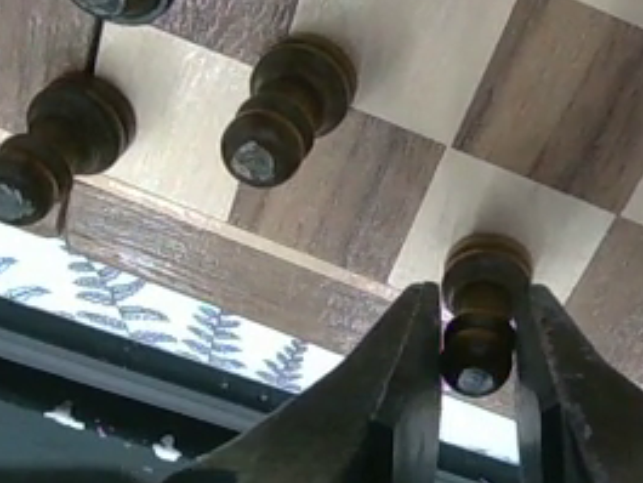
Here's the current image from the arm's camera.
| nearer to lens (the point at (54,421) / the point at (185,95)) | the point at (185,95) |
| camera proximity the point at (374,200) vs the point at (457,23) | the point at (457,23) |
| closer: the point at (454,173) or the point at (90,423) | the point at (454,173) |
